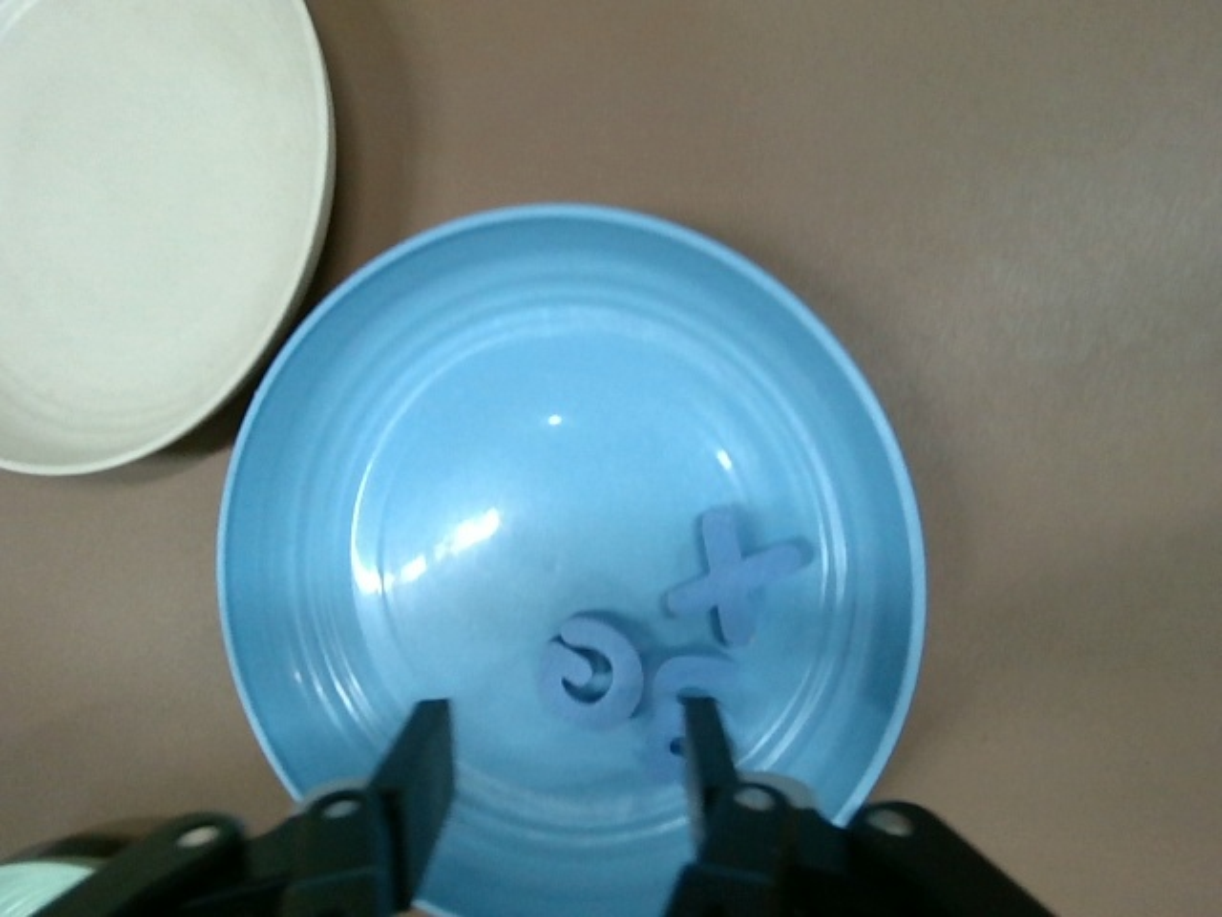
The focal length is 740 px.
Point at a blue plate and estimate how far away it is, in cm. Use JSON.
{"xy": [558, 419], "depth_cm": 22.1}
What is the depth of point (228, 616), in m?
0.223
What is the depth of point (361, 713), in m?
0.233
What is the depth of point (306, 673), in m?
0.230
